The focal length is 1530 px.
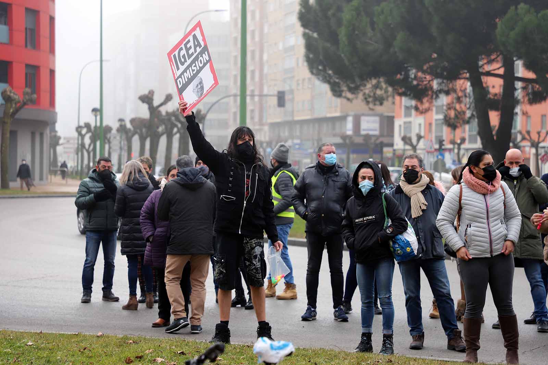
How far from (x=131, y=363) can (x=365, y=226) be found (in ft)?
9.42

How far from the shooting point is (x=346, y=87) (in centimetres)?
5991

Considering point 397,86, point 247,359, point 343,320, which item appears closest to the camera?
point 247,359

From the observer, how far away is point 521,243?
49.3 feet

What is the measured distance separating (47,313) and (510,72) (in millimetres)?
37243

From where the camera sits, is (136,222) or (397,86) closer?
(136,222)

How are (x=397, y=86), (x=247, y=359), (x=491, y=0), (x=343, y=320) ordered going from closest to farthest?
(x=247, y=359) < (x=343, y=320) < (x=491, y=0) < (x=397, y=86)

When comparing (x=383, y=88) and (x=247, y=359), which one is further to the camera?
(x=383, y=88)

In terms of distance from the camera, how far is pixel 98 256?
93.1 feet

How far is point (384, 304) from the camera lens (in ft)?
43.2

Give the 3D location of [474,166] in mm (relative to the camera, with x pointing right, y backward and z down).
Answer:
(1590, -12117, -130)

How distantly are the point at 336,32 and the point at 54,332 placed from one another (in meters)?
47.3

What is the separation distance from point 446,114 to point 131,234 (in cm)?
4832

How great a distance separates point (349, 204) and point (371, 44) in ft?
140

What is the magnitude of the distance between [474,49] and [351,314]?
3335cm

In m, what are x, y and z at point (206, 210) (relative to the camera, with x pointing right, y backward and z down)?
(-0.66, -14.89, 0.27)

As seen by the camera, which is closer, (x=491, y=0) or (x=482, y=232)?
(x=482, y=232)

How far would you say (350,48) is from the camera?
5547 cm

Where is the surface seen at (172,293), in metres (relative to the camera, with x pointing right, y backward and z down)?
(-0.99, -14.97, 1.09)

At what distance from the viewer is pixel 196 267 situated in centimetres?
1506

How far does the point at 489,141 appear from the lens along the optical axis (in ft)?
177

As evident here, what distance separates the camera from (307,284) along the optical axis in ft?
54.7

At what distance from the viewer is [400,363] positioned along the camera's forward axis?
11391mm
